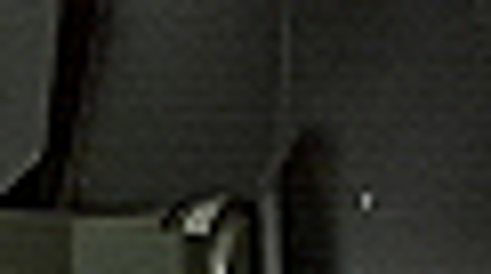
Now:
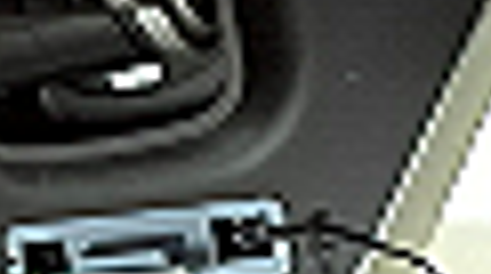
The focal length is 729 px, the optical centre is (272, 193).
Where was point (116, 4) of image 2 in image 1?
out of view
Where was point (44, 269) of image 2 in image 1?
out of view
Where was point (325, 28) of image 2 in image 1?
out of view
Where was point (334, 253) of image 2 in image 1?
out of view
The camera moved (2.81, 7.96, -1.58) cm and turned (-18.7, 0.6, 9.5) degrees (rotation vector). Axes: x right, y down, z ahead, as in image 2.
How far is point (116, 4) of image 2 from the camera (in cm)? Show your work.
Same point in image 1: out of view, so can't triangulate
Depth ~ 38.4 cm
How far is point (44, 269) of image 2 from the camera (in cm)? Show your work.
Same point in image 1: out of view, so can't triangulate
Depth ~ 53.7 cm
